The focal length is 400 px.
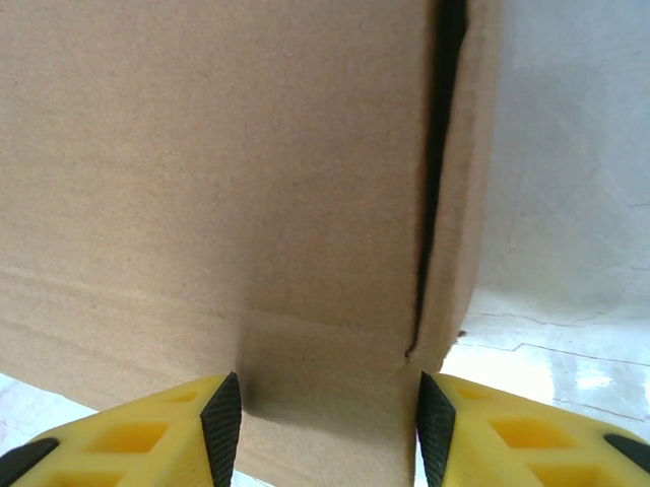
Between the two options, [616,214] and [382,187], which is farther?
[616,214]

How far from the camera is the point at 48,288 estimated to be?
125mm

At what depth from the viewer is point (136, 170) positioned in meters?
0.089

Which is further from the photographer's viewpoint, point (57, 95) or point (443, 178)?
point (57, 95)

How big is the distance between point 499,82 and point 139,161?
88mm

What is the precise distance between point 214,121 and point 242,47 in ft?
0.047

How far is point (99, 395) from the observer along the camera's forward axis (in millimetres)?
135

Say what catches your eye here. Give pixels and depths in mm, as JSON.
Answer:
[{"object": "paper box", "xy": [204, 183], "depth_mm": 82}]

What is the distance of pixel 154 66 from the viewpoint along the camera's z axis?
0.078 meters

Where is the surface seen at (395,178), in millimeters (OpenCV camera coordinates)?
(12, -11, 65)

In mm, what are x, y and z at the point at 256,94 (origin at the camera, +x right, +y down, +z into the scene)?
(-11, -27, 71)

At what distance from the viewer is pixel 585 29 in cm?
8.8

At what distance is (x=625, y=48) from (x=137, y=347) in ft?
0.463

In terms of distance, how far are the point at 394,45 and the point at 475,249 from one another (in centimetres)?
6.5

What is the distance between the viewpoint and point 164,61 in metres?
0.077

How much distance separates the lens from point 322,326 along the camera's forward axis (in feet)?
0.267

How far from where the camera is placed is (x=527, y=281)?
0.108 m
